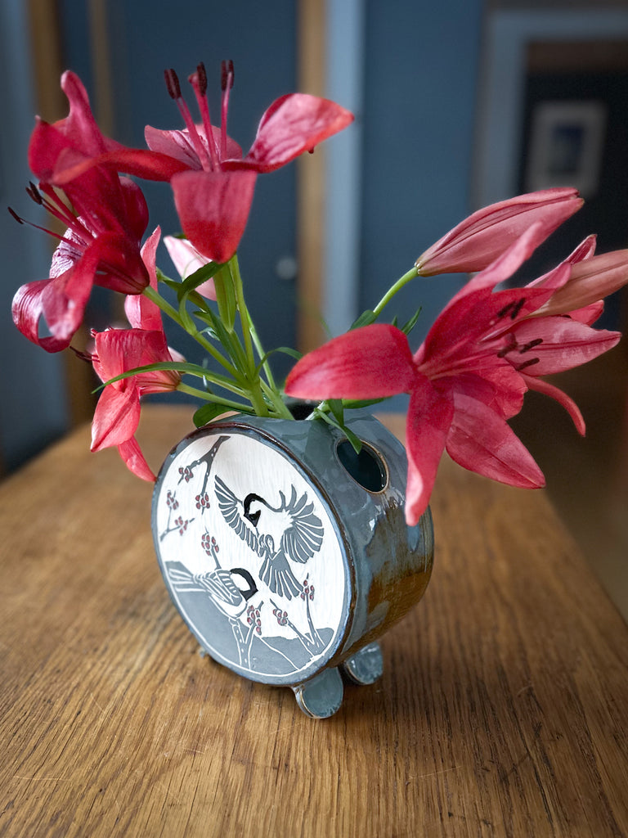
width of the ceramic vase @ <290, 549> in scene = 0.141m
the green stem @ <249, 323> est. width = 0.006m
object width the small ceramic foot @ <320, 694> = 0.028m
